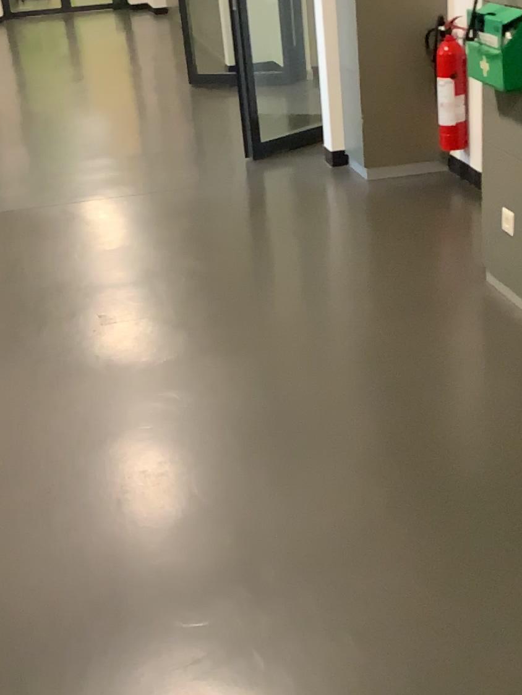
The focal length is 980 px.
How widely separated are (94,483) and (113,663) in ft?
2.44

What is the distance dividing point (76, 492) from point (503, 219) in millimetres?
1861

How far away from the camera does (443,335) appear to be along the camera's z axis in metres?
3.47

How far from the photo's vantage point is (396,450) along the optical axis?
2.81m

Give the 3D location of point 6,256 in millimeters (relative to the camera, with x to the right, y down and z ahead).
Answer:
(-1189, -432, 4680)

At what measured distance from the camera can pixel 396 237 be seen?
442 cm

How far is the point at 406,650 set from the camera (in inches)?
82.0

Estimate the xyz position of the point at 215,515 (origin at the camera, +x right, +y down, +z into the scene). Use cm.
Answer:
(-12, 44, 261)

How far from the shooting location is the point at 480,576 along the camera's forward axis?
7.45 ft

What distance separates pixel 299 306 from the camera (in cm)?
382

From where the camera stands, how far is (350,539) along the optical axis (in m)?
2.46

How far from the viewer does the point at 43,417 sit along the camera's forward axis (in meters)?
3.20

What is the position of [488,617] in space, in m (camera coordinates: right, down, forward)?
(0.50, 0.59, 2.14)

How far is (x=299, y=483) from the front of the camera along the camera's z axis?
8.90 ft

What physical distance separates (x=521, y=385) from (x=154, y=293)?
1653 millimetres
